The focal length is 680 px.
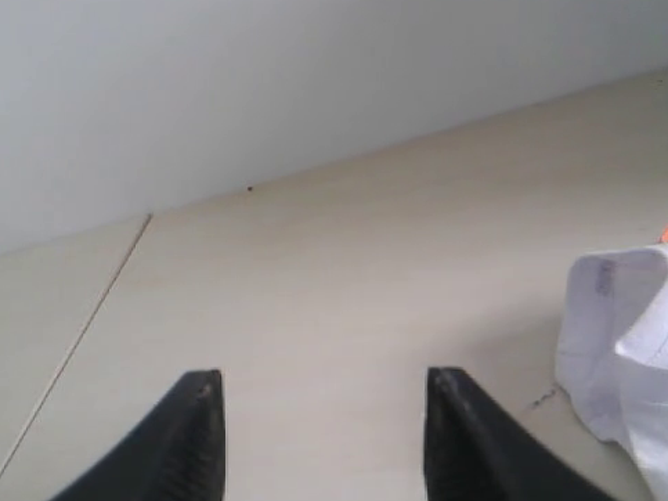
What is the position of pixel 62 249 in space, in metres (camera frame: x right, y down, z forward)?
(-0.308, -0.001, 0.769)

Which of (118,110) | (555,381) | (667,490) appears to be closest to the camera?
(667,490)

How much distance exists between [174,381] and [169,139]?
11.66 inches

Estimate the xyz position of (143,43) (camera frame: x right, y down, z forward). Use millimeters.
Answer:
(-178, -193, 629)

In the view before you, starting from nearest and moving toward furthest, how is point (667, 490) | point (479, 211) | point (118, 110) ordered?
point (667, 490), point (479, 211), point (118, 110)

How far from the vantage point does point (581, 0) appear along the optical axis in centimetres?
57.8

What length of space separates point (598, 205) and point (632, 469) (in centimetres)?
21.7

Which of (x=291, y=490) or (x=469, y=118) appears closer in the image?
(x=291, y=490)

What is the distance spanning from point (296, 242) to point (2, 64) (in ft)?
1.125

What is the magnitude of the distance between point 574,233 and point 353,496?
232 mm

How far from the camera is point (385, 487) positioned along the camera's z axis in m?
0.349

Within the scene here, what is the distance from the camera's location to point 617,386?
335 millimetres

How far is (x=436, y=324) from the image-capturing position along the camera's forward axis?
0.436 metres

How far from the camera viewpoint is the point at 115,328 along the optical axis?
58.2 centimetres

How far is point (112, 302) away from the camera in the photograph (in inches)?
24.53

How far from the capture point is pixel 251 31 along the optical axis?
614 millimetres

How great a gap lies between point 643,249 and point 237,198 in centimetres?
46.7

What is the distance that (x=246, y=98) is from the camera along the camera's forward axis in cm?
65.7

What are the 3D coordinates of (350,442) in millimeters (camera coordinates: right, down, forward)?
(9, 106, 382)

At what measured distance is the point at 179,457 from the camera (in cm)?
8.8

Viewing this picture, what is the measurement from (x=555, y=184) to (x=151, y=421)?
18.47 inches

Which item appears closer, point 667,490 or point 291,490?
point 667,490

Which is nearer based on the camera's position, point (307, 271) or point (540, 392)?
point (540, 392)
